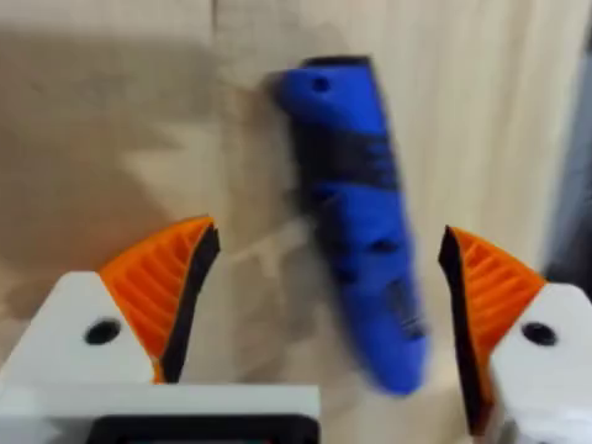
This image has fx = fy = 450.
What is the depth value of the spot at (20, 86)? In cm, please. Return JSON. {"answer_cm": 14.7}
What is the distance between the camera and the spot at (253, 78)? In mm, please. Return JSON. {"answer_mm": 193}
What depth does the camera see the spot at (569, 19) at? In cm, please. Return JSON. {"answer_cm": 32.7}
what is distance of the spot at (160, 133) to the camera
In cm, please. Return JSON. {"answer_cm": 17.8}
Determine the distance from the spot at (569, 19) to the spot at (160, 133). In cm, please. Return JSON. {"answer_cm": 32.0}
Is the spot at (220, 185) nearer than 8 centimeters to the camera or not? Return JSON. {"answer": false}
